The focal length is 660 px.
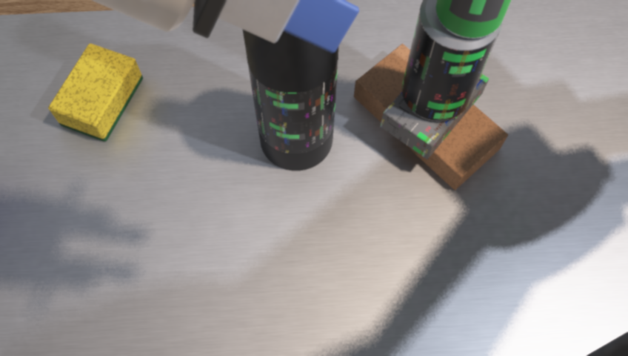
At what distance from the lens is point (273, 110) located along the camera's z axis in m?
0.56

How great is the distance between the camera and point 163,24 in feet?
0.82

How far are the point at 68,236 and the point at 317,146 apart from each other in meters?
0.26

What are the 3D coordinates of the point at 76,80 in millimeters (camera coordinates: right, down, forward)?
(-241, -99, 665)

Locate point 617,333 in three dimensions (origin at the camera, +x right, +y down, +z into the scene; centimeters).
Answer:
(27.8, 14.2, 60.0)

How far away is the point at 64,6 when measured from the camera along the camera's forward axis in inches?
64.74

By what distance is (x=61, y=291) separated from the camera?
0.61 m

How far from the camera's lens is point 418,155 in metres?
0.67

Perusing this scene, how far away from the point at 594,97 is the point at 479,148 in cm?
16.3

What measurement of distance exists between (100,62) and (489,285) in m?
0.45

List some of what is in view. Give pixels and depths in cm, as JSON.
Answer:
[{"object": "can", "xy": [442, 67], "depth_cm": 53.6}, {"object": "sponge", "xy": [96, 92], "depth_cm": 65.9}]

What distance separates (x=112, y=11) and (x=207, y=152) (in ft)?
0.70

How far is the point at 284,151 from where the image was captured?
627 mm

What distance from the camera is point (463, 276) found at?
621 mm

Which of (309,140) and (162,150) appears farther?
(162,150)

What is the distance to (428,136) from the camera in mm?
611

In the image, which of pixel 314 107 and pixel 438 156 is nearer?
pixel 314 107

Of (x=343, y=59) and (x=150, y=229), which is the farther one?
(x=343, y=59)
